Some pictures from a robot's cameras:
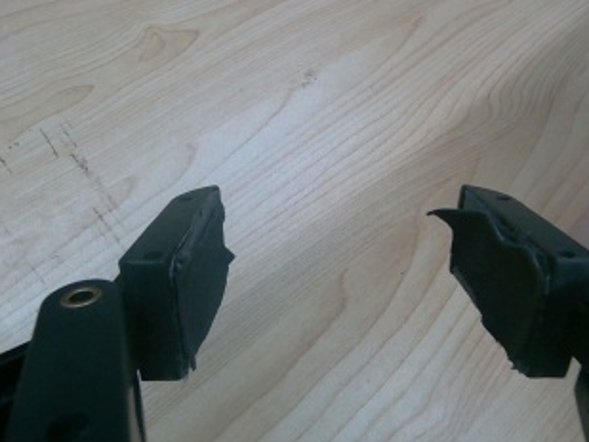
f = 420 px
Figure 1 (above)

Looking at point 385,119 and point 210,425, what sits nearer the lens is point 210,425.
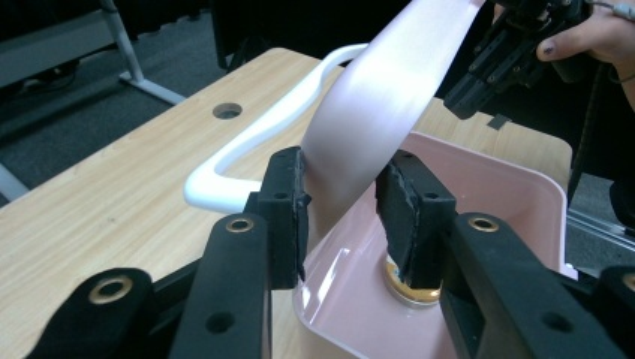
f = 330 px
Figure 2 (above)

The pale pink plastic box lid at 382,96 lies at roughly 0.092 m from the camera.
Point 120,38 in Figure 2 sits 1.559 m from the camera.
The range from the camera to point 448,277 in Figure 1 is 0.199 m.
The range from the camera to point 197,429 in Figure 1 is 0.159 m.
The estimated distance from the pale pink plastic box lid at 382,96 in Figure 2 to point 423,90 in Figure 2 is 0.011 m.
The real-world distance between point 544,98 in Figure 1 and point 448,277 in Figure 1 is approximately 0.148 m.
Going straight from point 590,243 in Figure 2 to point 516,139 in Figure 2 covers 1.051 m.
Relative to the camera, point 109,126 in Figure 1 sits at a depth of 0.206 m.
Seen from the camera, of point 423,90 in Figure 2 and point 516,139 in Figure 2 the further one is point 516,139 in Figure 2.
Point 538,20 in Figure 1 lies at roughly 0.288 m from the camera.
